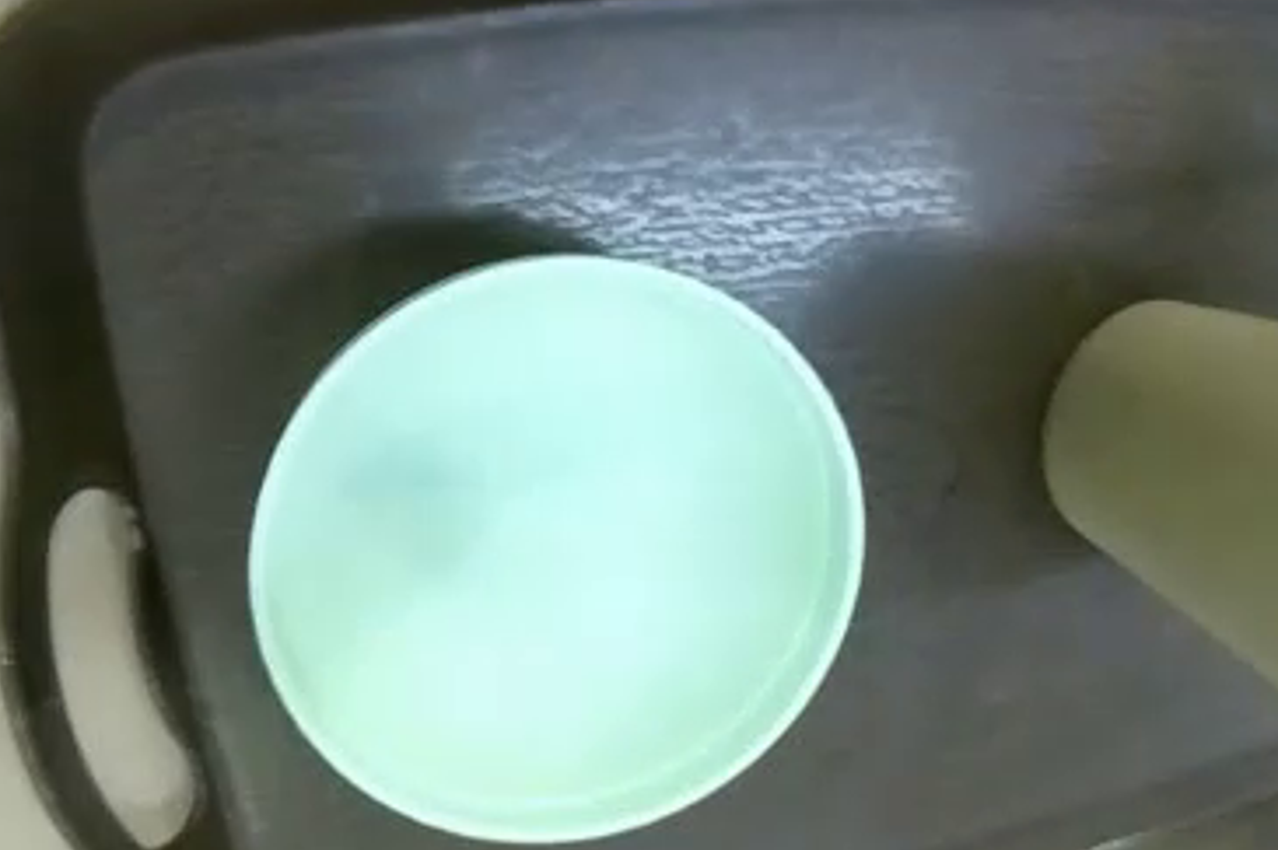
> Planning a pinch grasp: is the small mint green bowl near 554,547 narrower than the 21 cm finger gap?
Yep.
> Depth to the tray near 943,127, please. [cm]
The depth is 27.4 cm.
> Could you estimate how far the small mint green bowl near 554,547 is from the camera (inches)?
The camera is 10.9 in from the small mint green bowl near 554,547.
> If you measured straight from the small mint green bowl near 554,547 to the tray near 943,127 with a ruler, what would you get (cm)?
Somewhere around 13.0 cm.
